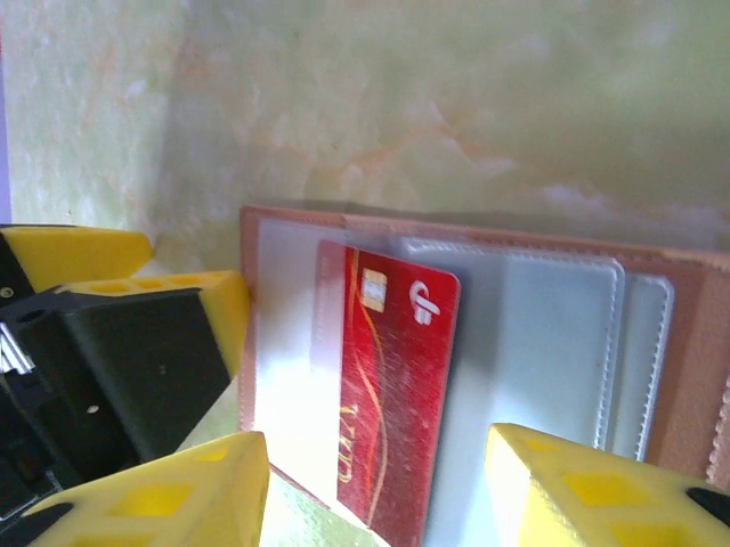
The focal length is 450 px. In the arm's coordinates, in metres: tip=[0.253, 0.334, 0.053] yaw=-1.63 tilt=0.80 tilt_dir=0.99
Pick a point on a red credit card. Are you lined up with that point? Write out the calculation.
Red credit card: at (402, 304)
Where the gripper would land if lowered straight down: (469, 398)
Offset right in the image ≈ -0.019 m
Offset up in the image ≈ 0.025 m
Image right, in the arm's axes = (cos(yaw), sin(yaw)) = (cos(-1.63), sin(-1.63)) = (-0.059, -0.998)
Image up, in the arm's axes = (-sin(yaw), cos(yaw)) = (0.998, -0.059)
Move = offset right × image right + offset up × image up = -0.019 × (-0.059, -0.998) + 0.025 × (0.998, -0.059) = (0.026, 0.017) m
New position = tip + move = (0.253, 0.334) + (0.026, 0.017) = (0.279, 0.351) m
Distance to move = √(0.026² + 0.017²) = 0.031 m
Lined up (within 0.02 m)? 0.031 ≥ 0.02, so no
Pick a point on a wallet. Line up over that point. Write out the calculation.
Wallet: at (591, 342)
Where the gripper would land if lowered straight down: (469, 398)
Offset right in the image ≈ 0.031 m
Offset up in the image ≈ 0.019 m
Image right, in the arm's axes = (cos(yaw), sin(yaw)) = (cos(-1.63), sin(-1.63)) = (-0.059, -0.998)
Image up, in the arm's axes = (-sin(yaw), cos(yaw)) = (0.998, -0.059)
Move = offset right × image right + offset up × image up = 0.031 × (-0.059, -0.998) + 0.019 × (0.998, -0.059) = (0.017, -0.032) m
New position = tip + move = (0.253, 0.334) + (0.017, -0.032) = (0.270, 0.302) m
Distance to move = √(0.017² + (-0.032)²) = 0.036 m
Lined up to begin with (within 0.02 m)? 0.036 ≥ 0.02, so no
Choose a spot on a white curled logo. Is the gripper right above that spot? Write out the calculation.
White curled logo: at (424, 308)
Where the gripper would land if lowered straight down: (469, 398)
Offset right in the image ≈ -0.010 m
Offset up in the image ≈ 0.024 m
Image right, in the arm's axes = (cos(yaw), sin(yaw)) = (cos(-1.63), sin(-1.63)) = (-0.059, -0.998)
Image up, in the arm's axes = (-sin(yaw), cos(yaw)) = (0.998, -0.059)
Move = offset right × image right + offset up × image up = -0.010 × (-0.059, -0.998) + 0.024 × (0.998, -0.059) = (0.025, 0.009) m
New position = tip + move = (0.253, 0.334) + (0.025, 0.009) = (0.278, 0.343) m
Distance to move = √(0.025² + 0.009²) = 0.027 m
Lined up (within 0.02 m)? 0.027 ≥ 0.02, so no
